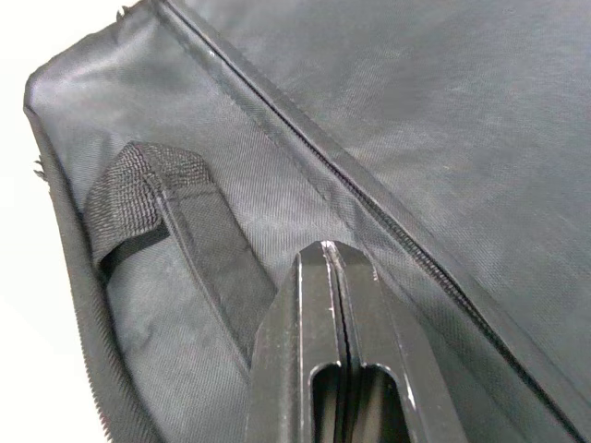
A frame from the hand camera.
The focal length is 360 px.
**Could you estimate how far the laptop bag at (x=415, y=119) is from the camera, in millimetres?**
About 123 mm.

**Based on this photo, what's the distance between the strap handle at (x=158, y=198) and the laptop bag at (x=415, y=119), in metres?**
Around 0.090 m.

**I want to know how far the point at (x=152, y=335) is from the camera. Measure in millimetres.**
106 mm from the camera.

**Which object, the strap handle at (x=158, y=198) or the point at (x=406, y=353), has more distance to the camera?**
The strap handle at (x=158, y=198) is further.

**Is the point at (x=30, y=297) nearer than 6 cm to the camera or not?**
no

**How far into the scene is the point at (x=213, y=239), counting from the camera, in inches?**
Its depth is about 4.5 in.

